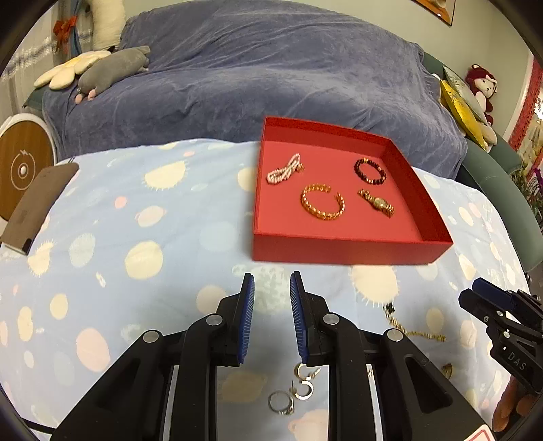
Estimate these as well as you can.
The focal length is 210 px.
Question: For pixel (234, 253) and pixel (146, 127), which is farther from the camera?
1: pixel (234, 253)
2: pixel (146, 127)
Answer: 2

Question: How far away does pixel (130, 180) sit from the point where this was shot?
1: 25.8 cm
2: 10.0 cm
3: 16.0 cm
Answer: 1

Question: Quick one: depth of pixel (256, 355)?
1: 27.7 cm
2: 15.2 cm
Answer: 2

